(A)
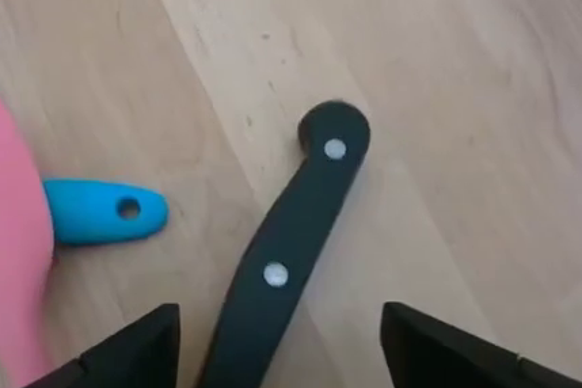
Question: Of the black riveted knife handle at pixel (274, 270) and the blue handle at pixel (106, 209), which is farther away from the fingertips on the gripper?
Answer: blue handle

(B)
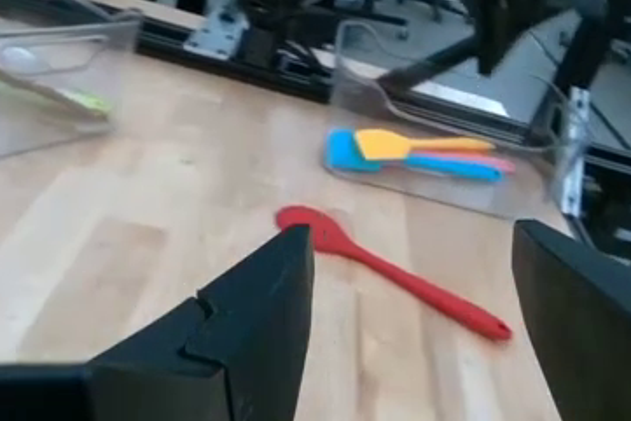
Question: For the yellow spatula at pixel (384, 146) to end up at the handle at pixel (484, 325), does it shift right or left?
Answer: right

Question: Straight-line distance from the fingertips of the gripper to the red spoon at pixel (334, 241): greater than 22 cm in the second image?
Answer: Yes

